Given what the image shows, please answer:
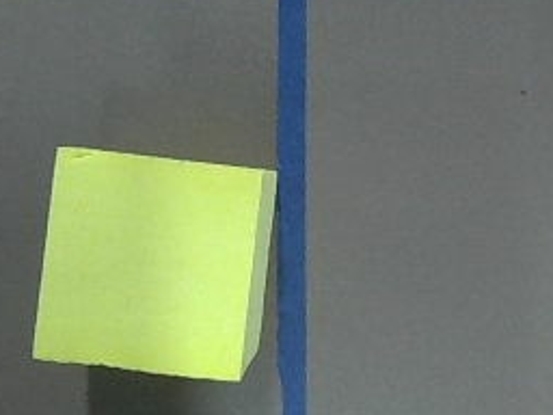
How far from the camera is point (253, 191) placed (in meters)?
0.291

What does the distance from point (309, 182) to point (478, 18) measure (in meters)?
0.083

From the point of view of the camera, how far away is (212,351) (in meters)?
0.292

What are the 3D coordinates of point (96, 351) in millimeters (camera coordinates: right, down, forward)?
(-51, 41, 294)

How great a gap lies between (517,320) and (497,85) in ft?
0.273

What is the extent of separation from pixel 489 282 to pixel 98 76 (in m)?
0.155

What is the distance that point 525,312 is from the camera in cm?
34.6

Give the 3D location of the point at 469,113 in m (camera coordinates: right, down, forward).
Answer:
(0.068, -0.033, 0.345)

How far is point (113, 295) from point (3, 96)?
4.03 inches

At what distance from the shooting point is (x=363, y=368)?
351 mm

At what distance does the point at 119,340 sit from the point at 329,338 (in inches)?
3.39

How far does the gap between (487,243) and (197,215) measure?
11.1cm

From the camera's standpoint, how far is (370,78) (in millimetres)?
347

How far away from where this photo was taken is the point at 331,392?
35.2 cm

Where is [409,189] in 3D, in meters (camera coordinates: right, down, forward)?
(0.047, -0.006, 0.347)

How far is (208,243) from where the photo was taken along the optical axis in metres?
0.292

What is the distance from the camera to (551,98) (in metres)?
0.342

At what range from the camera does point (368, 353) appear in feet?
1.150
